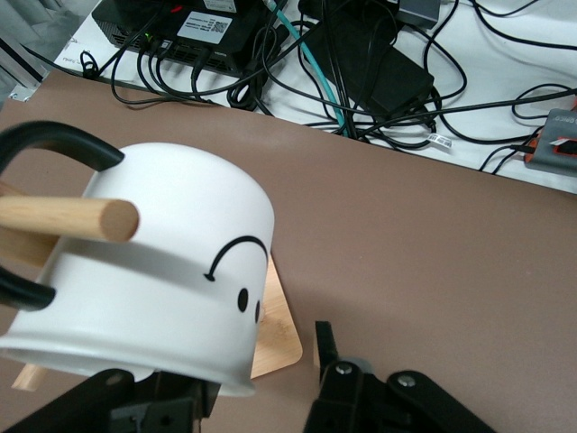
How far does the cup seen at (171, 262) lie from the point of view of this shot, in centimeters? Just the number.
10.8
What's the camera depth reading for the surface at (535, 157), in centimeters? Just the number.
41.0
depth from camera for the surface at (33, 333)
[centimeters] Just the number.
9.8
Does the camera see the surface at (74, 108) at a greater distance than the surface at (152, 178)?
Yes
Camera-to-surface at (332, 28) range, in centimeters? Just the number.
50.0
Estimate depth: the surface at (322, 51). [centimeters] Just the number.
48.2
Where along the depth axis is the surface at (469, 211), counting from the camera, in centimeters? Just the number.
40.5
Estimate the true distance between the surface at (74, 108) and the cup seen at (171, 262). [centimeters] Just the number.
54.3
